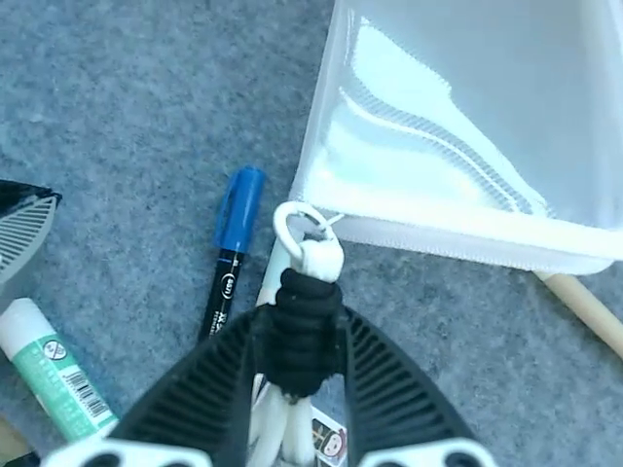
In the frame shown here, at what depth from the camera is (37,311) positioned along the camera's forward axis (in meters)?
0.198

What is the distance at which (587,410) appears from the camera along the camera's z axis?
0.191 metres

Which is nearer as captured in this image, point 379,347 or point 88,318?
point 379,347

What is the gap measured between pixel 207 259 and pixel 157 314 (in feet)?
0.112

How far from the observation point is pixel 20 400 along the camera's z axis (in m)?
0.200

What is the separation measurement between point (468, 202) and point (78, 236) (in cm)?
18.7

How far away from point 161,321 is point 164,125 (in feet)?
0.316

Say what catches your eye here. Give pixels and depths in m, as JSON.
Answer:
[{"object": "pouch", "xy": [466, 108], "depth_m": 0.216}]

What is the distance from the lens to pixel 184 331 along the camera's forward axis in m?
0.203

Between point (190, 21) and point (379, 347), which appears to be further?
point (190, 21)

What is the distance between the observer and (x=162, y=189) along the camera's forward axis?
216mm

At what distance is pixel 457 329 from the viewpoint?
0.649 ft

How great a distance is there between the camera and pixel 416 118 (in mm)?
216

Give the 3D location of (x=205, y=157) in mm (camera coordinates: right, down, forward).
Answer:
(-58, -38, 218)

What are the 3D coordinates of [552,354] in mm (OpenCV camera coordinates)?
(101, 53, 195)

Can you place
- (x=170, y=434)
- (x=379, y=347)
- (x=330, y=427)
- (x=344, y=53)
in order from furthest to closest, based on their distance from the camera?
(x=344, y=53), (x=330, y=427), (x=379, y=347), (x=170, y=434)

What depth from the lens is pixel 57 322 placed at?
206 millimetres

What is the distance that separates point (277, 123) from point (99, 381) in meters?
0.147
